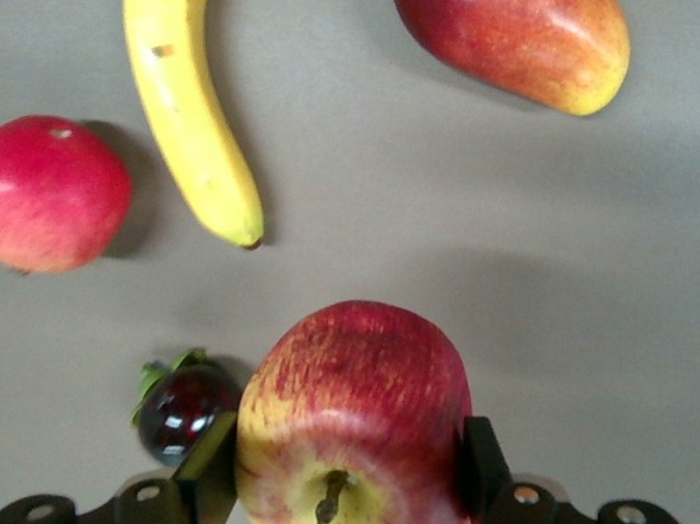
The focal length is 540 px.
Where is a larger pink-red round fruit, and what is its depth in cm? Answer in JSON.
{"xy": [41, 189], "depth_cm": 25.0}
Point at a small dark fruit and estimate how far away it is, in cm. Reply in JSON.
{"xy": [183, 393], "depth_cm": 30.1}
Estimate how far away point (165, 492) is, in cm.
11.3
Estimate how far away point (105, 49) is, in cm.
29.3
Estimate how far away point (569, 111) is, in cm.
25.7
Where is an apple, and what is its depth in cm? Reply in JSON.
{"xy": [355, 407], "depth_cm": 12.9}
